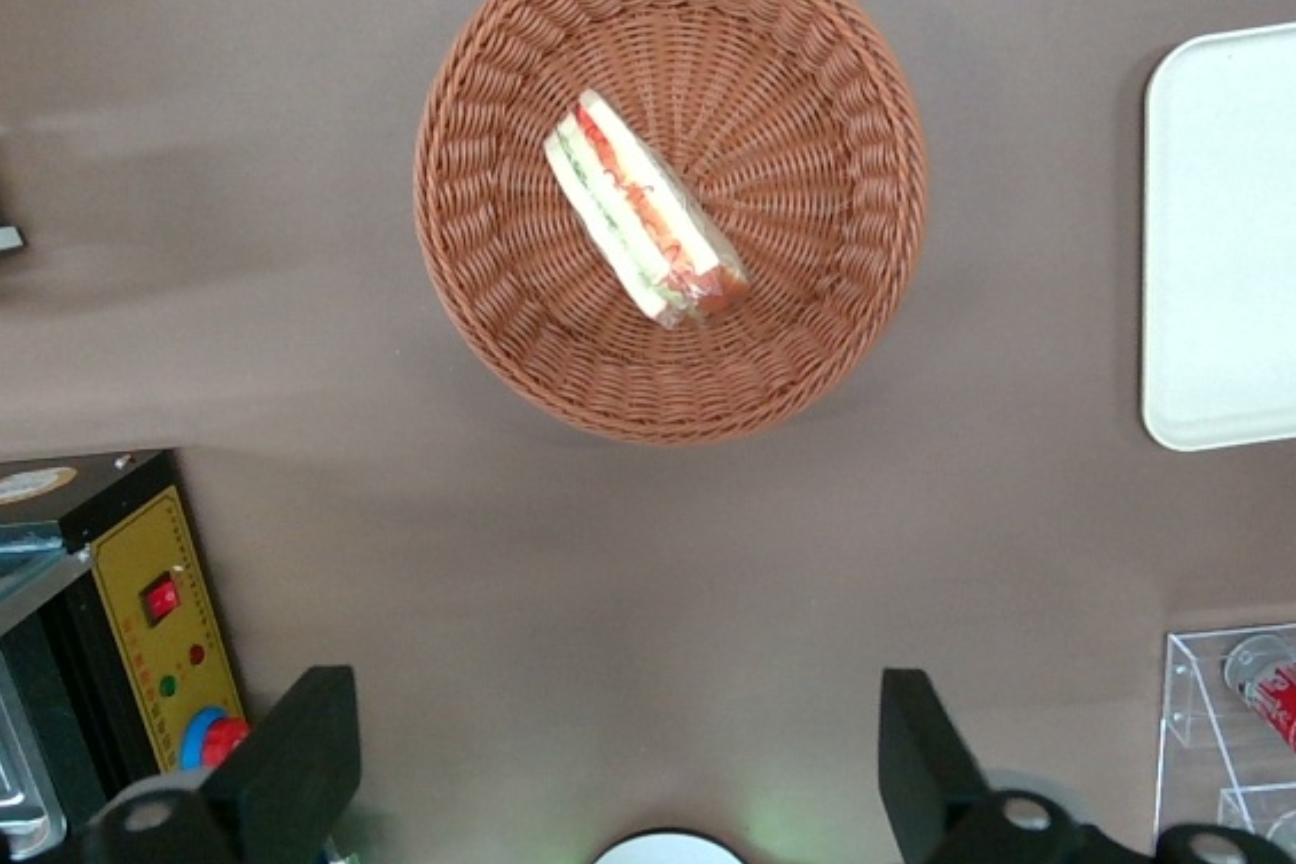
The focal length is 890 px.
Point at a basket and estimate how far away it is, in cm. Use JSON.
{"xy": [723, 46], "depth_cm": 51.9}
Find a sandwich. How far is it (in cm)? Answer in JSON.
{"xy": [673, 260], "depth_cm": 45.1}
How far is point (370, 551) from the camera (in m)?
0.642
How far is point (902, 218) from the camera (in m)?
0.505
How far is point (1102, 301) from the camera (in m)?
0.580
